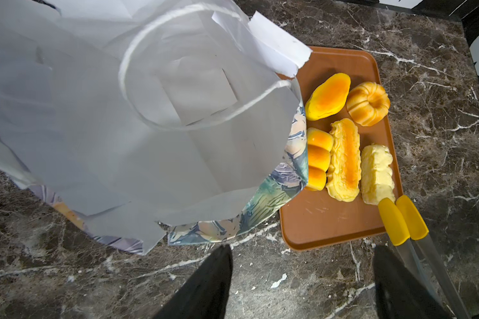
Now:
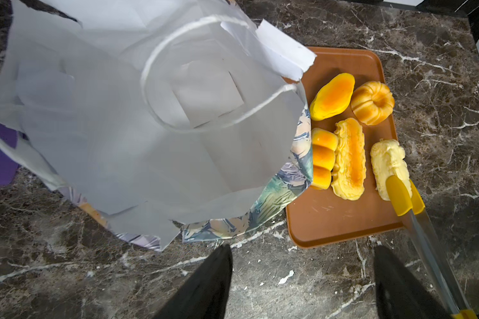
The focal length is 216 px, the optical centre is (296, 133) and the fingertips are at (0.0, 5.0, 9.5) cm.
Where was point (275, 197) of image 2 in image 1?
[268, 199]
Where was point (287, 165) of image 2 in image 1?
[281, 165]
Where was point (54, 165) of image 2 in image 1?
[26, 162]
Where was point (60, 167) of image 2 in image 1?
[33, 164]
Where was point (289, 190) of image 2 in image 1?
[283, 191]
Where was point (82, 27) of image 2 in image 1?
[61, 15]
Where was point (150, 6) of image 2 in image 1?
out of view
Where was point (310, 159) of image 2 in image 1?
[305, 160]
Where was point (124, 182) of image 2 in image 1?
[105, 181]
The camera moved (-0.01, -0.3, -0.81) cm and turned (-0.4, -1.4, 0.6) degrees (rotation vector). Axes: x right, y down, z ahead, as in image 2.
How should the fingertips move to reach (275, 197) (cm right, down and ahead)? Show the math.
In image 1: (268, 199)
Lens distortion: small
Without the rotation = (268, 199) rotated by (0.4, 1.4, -0.6) degrees = (274, 197)
Shift in x = 274 - 275 = -1 px, too small to triangulate
Depth by eye ~ 17.8 cm
Right of the camera ~ -1.8 cm
Down from the camera ~ 5.0 cm
Offset = (right, down, depth) - fingertips = (-1.8, 5.0, 17.8) - (0.0, 5.0, 9.5) = (-1.8, 0.0, 8.3) cm
Would the fingertips close on that exact spot? no
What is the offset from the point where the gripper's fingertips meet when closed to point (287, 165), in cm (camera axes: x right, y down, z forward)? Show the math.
In image 1: (281, 165)
Lens distortion: small
Without the rotation = (281, 165) rotated by (0.4, 1.4, -0.6) degrees = (287, 164)
Shift in y = 164 - 165 = -1 px, too small to triangulate
Depth by eye ~ 17.7 cm
Right of the camera = (x - centre x) * depth / focal length = (287 - 296) * 17.7 / 216 = -0.7 cm
Down from the camera = (y - centre y) * depth / focal length = (165 - 133) * 17.7 / 216 = 2.6 cm
Offset = (right, down, depth) - fingertips = (-0.7, 2.6, 17.7) - (0.0, 5.0, 9.5) = (-0.7, -2.4, 8.2) cm
Would the fingertips close on that exact spot? no
